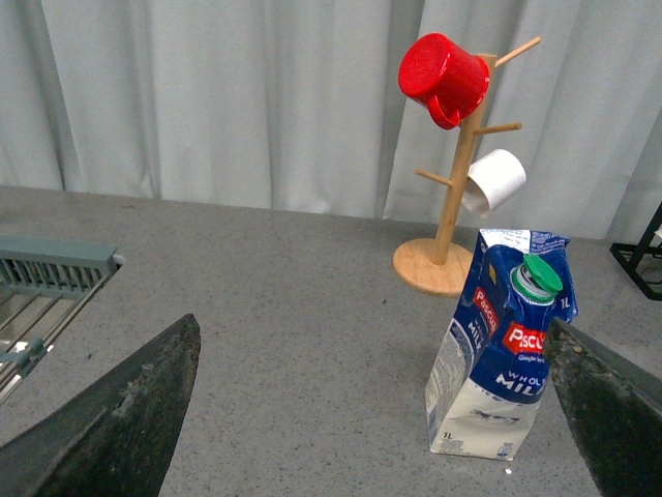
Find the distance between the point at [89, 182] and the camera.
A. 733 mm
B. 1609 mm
A. 733 mm
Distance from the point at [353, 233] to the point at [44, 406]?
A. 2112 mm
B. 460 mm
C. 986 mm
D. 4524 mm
B. 460 mm
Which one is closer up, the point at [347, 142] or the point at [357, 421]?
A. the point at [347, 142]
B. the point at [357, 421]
B. the point at [357, 421]
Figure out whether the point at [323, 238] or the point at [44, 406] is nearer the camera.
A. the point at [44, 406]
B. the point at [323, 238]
A. the point at [44, 406]
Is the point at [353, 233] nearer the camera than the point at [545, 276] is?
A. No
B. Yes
A. No
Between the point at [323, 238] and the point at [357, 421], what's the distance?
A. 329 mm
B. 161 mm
A. 329 mm
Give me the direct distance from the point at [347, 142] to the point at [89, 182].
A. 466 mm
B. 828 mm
A. 466 mm
